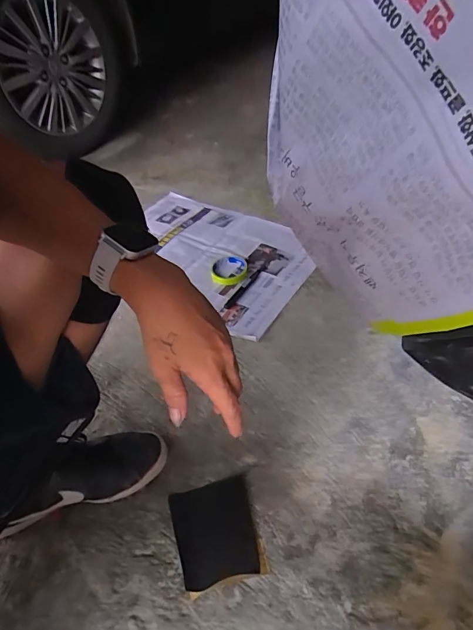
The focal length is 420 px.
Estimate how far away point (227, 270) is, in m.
0.996
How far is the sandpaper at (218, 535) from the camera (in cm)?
58.5
